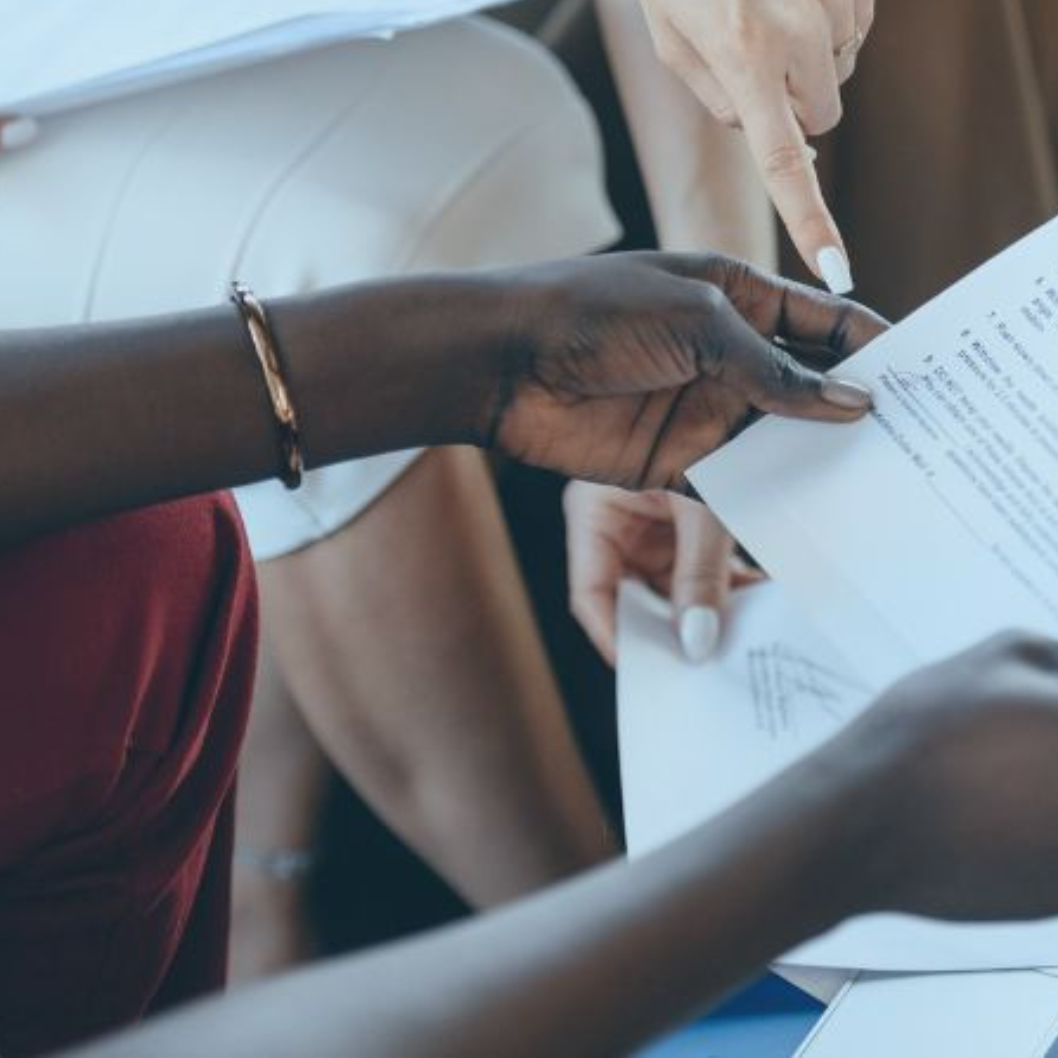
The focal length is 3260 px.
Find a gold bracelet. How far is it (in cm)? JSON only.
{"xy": [273, 382], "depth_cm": 105.4}
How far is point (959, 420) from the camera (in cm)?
99.5
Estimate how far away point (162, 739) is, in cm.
107.7
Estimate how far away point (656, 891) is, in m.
0.856
